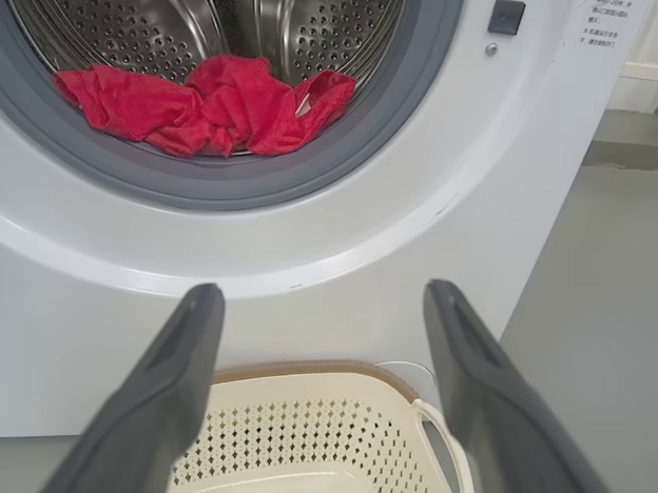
The difference in camera distance, the point at (238, 24) minus the point at (448, 241), is 18.6 centimeters.
The distance from the camera to the point at (245, 93) is 45.6 centimeters.
The camera depth at the point at (491, 243) is 47.2 centimeters.
